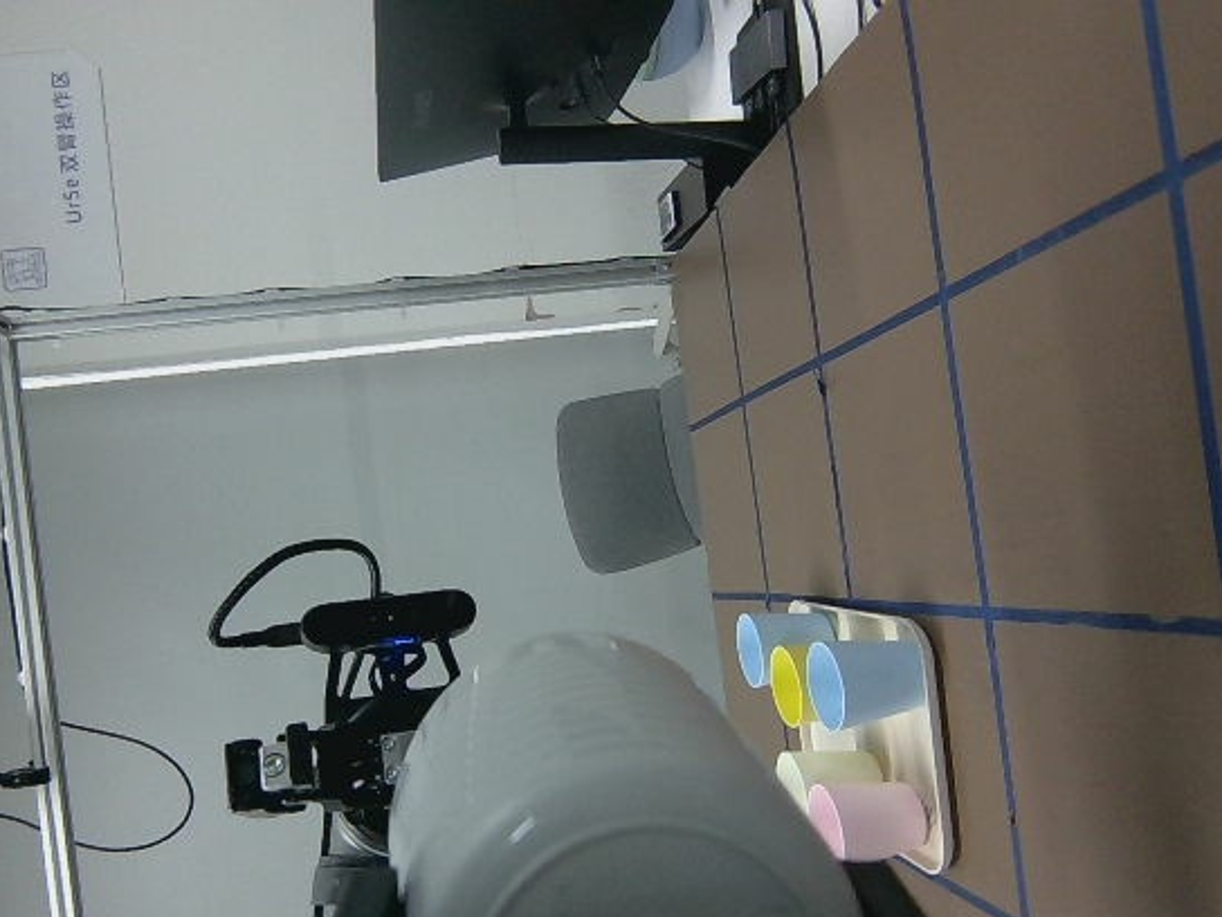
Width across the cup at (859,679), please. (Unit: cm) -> 6.6 cm
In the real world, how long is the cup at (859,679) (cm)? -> 9.9 cm
